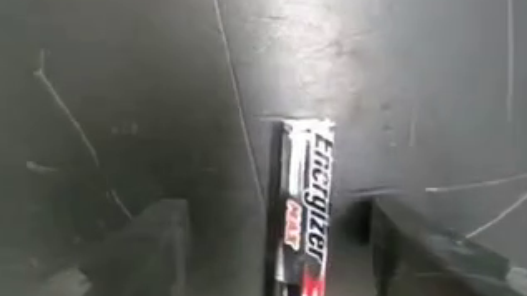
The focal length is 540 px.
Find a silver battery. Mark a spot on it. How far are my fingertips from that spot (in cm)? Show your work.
Where the fingertips would meet: pixel (274, 228), depth ≈ 10.9 cm
Silver battery: pixel (303, 250), depth ≈ 10.3 cm
Ahead = object depth - fingertip depth = 10.3 - 10.9 = -0.6 cm
Right of the fingertips ≈ 0.5 cm
Down from the fingertips ≈ 0.3 cm
Straight-line distance = √(ahead² + right² + down²) = √((-0.6)² + 0.5² + 0.3²) = 0.8 cm
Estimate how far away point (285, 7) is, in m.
0.102
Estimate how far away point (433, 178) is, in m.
0.108
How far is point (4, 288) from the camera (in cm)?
10.5
